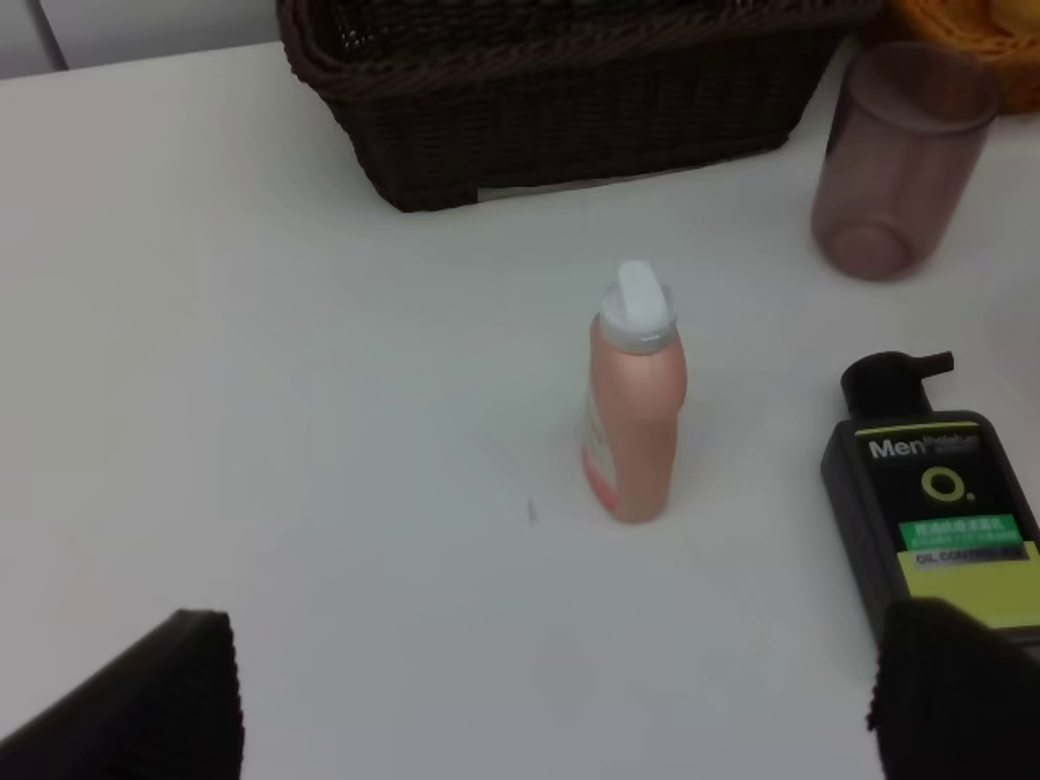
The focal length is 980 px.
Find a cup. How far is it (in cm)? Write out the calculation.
Position in the image: (897, 163)
Opposite edges: (846, 273), (939, 49)
Apparent size = √((939 - 846)² + (273 - 49)²) = 243 px
Physical size ≈ 10.9 cm
Distance from the camera = focal length · physical size / apparent size = 980 · 10.9 / 243 = 44.0 cm
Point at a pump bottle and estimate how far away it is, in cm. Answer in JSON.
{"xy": [941, 520], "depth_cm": 37.1}
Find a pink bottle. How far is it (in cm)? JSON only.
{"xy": [632, 407], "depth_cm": 35.7}
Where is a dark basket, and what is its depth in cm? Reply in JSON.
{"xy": [567, 98], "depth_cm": 48.5}
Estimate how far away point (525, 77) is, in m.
0.46
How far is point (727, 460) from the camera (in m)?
0.44
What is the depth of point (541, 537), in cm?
41.7
